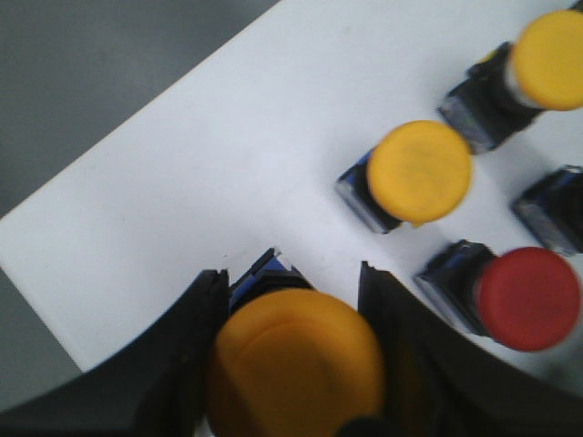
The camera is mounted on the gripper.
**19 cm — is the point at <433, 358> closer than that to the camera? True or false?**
true

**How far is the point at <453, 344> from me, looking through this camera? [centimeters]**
approximately 8.4 cm

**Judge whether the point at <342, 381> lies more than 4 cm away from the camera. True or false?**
true

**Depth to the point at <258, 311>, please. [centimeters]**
approximately 9.8 cm

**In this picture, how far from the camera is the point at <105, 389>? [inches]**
approximately 2.6 in

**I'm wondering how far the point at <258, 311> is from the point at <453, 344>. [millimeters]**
approximately 40 mm

